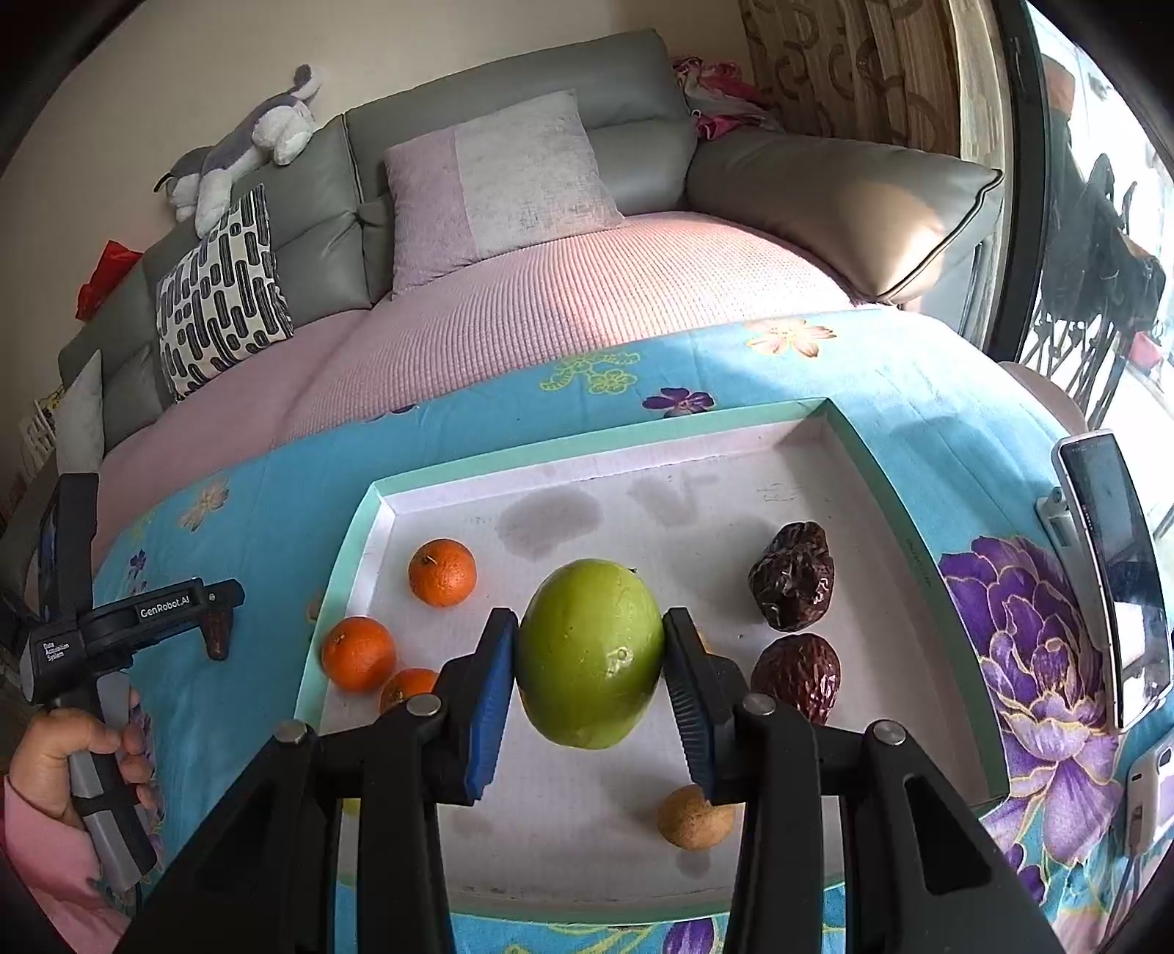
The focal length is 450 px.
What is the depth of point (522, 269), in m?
0.56
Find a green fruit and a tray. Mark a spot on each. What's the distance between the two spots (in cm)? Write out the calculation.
Green fruit: pixel (591, 654), depth ≈ 10.0 cm
Tray: pixel (734, 500), depth ≈ 23.6 cm
Gap in the image plane ≈ 8.8 cm
Depth gap = 23.6 - 10.0 = 13.6 cm
Distance = sqrt(gap in the image plane^2 + depth gap^2) = sqrt(8.8^2 + 13.6^2) = 16.2 cm
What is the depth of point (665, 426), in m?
0.25
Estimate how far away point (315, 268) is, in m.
0.76
